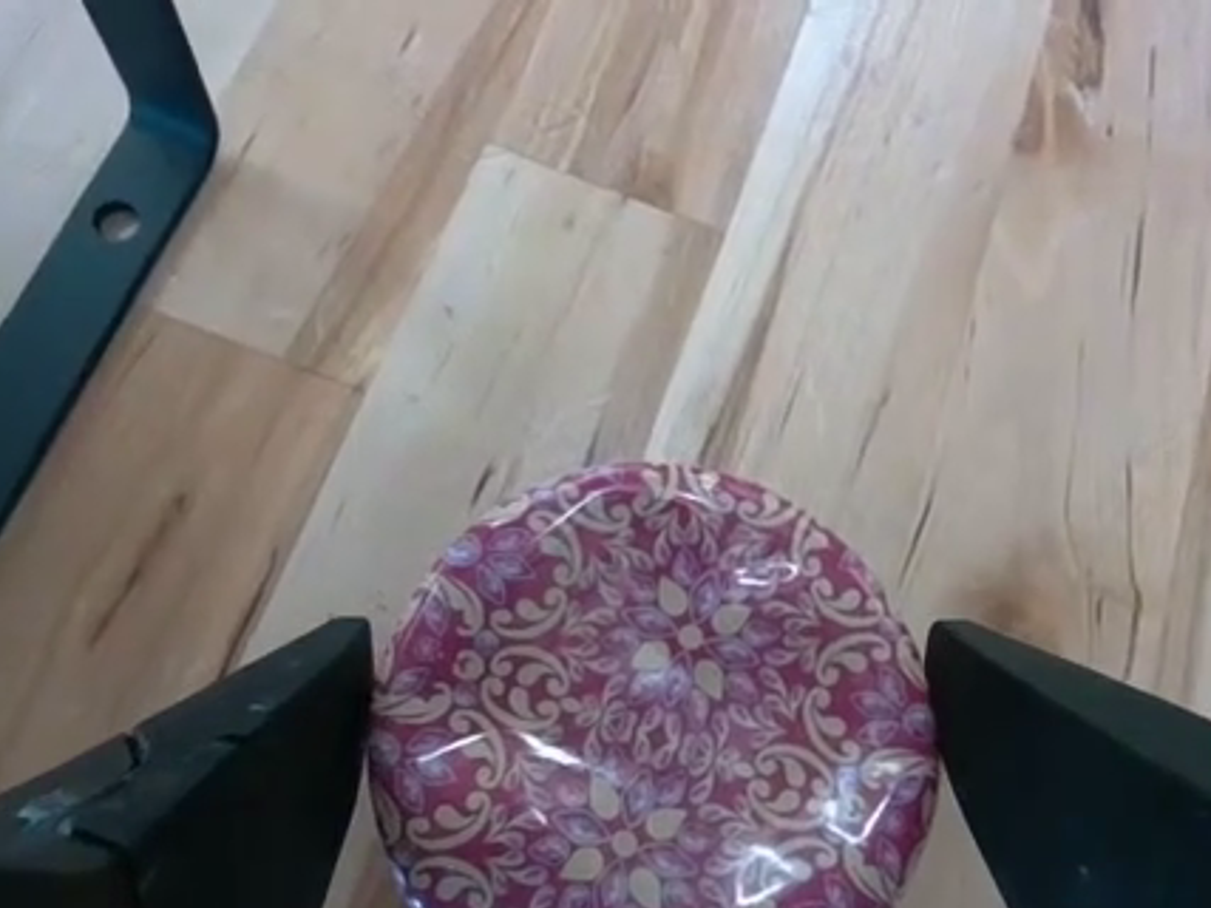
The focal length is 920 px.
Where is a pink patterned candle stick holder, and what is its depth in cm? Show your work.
Location: (645, 730)
Opposite edges: (370, 742), (934, 742)
Span in pixels = 934 - 370 = 564 px
Real span ≈ 5.7 cm
Distance from the camera = focal length * real span / span in pixels = 920 * 5.7 / 564 = 9.3 cm
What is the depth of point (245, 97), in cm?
14.6
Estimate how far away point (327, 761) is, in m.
0.091
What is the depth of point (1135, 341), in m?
0.149
